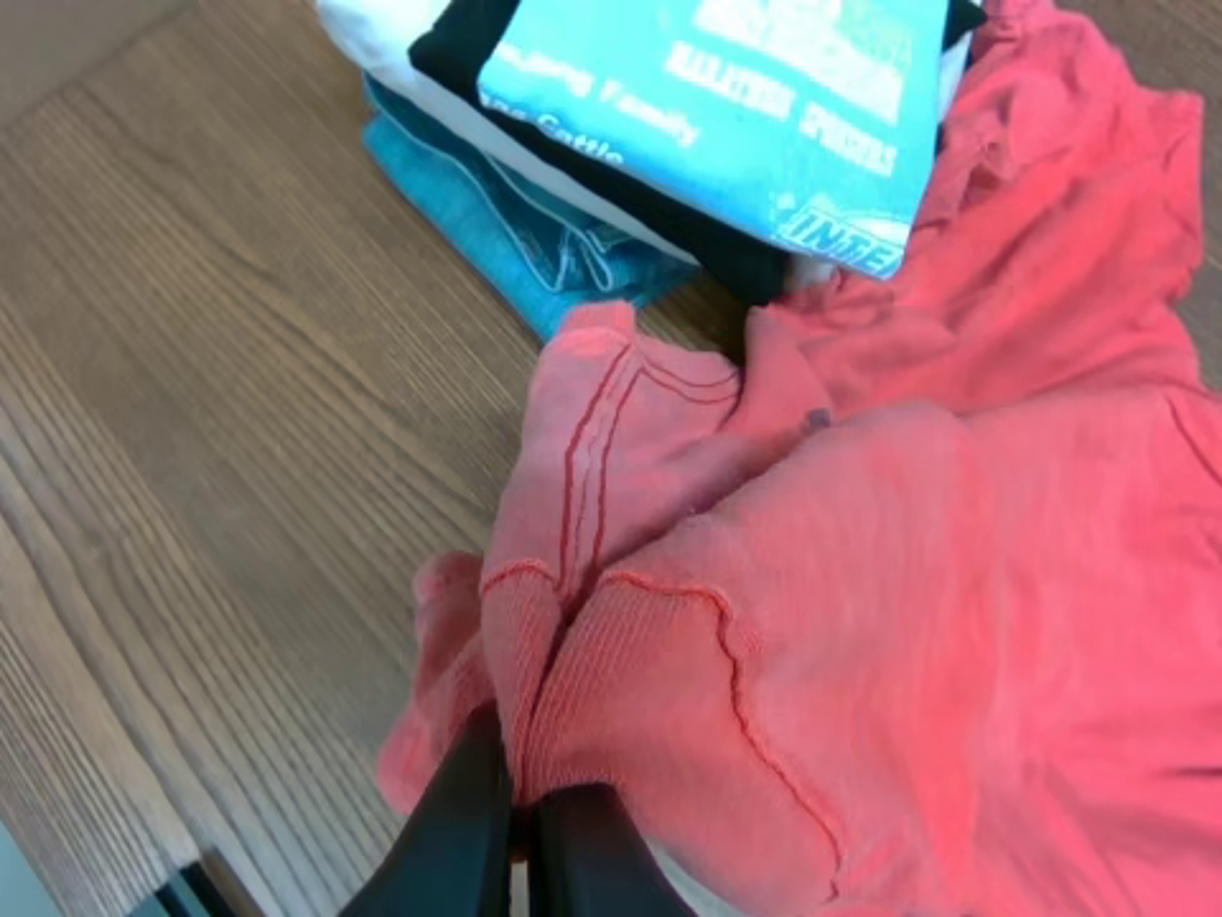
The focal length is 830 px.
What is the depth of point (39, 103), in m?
0.48
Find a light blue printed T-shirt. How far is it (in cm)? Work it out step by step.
Position in the image: (754, 103)
Endpoints: (556, 138), (935, 138)
Apparent size = 935 - 556 = 379 px
Physical size ≈ 15.1 cm
Depth = focal length · physical size / apparent size = 830 · 15.1 / 379 = 33.1 cm
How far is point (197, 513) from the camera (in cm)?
41.4
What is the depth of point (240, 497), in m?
0.41
